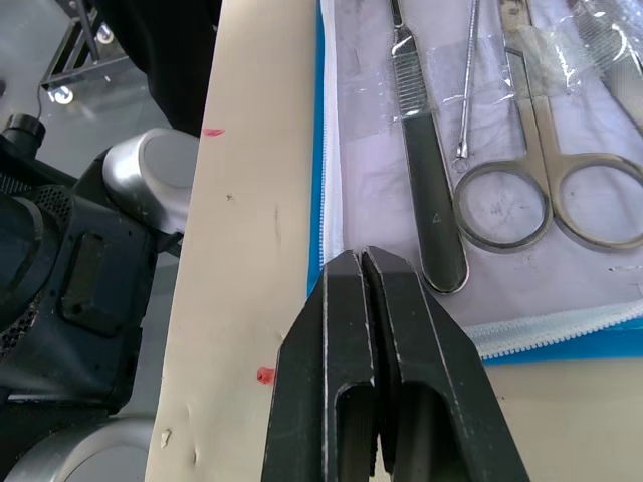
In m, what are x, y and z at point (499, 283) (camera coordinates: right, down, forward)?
(0.044, 0.011, 0.097)

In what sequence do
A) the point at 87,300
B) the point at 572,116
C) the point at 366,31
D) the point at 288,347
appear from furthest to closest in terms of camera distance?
1. the point at 87,300
2. the point at 366,31
3. the point at 572,116
4. the point at 288,347

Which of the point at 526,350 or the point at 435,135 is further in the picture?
the point at 435,135

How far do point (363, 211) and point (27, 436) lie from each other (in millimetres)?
248

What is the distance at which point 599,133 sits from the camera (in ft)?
0.362

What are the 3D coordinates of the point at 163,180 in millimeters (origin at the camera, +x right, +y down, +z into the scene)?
(-125, -47, 312)

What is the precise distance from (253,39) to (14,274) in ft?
0.542

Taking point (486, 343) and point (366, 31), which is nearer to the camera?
point (486, 343)

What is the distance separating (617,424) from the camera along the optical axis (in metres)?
0.082

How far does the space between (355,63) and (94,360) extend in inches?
8.79

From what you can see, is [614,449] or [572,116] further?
[572,116]

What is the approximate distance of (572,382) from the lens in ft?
0.281

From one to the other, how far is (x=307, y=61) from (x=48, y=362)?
20.6cm

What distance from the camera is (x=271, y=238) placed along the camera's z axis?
0.124 m

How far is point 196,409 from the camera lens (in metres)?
0.105

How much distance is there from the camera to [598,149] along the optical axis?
0.355 ft

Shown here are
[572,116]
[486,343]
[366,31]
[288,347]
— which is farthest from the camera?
[366,31]

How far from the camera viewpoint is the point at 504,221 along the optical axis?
10.5 centimetres

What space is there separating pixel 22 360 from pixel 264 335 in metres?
0.169

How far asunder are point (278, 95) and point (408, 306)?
11.7 cm

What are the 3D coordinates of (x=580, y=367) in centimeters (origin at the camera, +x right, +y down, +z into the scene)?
(5.7, 2.8, 8.6)

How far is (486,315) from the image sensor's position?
93 mm

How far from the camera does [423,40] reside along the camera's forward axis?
0.474 ft
